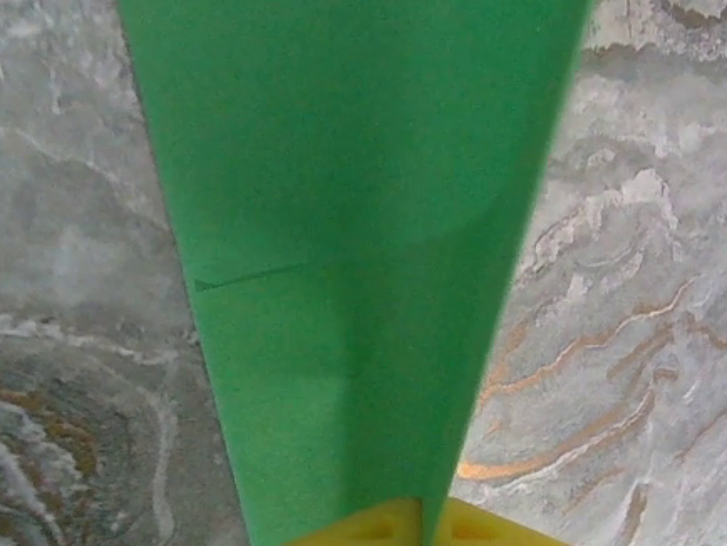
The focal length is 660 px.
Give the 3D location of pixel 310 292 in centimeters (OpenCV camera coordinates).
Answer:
(-0.8, 0.3, 9.9)

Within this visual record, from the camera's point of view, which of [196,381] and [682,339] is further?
[682,339]

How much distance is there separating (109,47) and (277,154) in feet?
0.083

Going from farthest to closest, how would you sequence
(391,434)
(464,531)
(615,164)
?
(615,164), (391,434), (464,531)

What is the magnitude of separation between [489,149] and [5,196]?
74 millimetres

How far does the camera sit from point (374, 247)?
0.104 m

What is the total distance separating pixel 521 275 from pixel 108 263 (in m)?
0.070

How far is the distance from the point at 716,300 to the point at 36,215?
139mm

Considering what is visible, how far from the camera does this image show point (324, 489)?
101mm

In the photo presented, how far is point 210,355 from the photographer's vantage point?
94 mm

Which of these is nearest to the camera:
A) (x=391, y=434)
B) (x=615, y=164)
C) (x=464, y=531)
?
(x=464, y=531)

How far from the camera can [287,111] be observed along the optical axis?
9.7 centimetres

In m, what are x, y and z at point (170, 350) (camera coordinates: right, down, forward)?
(-0.026, 0.011, 0.091)

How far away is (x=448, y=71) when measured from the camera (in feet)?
0.359

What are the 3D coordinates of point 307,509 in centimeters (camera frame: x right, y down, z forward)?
(-0.9, 3.6, 10.1)

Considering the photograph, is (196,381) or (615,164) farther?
(615,164)

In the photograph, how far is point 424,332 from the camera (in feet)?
0.354

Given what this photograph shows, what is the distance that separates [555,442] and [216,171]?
81mm

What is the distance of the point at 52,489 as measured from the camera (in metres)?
0.085

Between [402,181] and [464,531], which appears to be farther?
[402,181]

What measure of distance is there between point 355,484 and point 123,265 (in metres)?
0.048

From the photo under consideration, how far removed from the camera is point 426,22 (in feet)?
0.349

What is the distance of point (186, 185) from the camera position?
0.299 ft
